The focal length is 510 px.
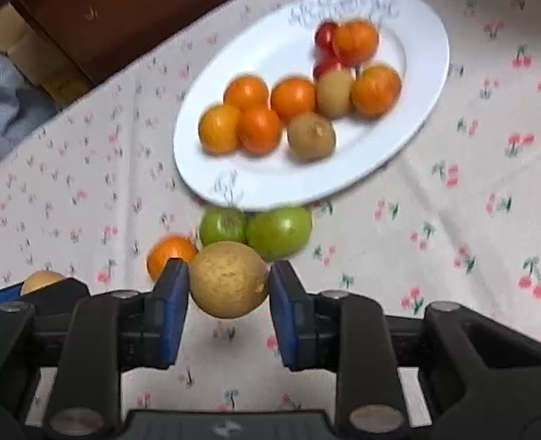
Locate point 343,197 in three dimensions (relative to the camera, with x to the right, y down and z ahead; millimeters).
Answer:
(41, -12, 281)

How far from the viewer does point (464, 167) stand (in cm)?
25.1

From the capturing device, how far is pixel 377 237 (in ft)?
0.839

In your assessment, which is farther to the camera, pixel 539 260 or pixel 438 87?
pixel 438 87

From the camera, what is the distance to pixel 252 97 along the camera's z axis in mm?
338

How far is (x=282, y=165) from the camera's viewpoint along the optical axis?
313 millimetres

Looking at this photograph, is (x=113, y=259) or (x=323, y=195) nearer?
(x=323, y=195)

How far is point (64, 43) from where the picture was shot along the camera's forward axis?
512 millimetres

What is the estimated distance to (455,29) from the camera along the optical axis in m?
0.311

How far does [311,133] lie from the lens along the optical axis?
28.5 centimetres

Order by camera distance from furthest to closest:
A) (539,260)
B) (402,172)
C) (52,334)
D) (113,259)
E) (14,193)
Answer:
(14,193)
(113,259)
(402,172)
(539,260)
(52,334)

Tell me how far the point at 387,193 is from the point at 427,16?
133mm

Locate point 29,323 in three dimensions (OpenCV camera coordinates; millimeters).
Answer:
(-45, 21, 88)

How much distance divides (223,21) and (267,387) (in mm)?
354

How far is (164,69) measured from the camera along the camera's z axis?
464 mm

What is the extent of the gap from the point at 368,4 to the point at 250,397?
28.3cm

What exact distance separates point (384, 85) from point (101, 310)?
22.6 cm

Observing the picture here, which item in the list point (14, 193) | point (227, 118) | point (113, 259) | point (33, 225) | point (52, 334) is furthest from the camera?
point (14, 193)

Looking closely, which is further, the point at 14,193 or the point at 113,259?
the point at 14,193

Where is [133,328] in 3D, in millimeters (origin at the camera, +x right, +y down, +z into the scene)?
(-28, 23, 103)

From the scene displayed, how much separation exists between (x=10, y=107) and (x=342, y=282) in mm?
647

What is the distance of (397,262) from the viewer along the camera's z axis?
0.241 meters
